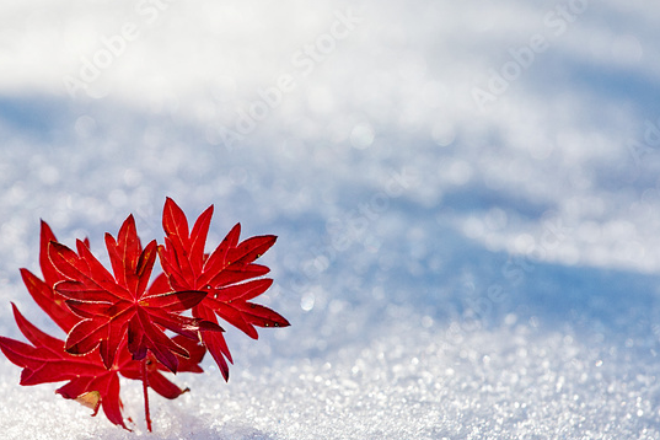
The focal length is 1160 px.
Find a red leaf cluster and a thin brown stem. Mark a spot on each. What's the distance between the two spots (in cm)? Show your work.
Red leaf cluster: pixel (140, 309), depth ≈ 24.5 cm
Thin brown stem: pixel (146, 392), depth ≈ 24.6 cm
Difference across the image ≈ 1.8 cm
Depth difference = 24.6 − 24.5 = 0.1 cm
Distance = √(difference across the image² + depth difference²) = √(1.8² + 0.1²) = 1.8 cm
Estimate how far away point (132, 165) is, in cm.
36.6
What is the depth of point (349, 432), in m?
0.27
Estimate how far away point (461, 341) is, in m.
0.30
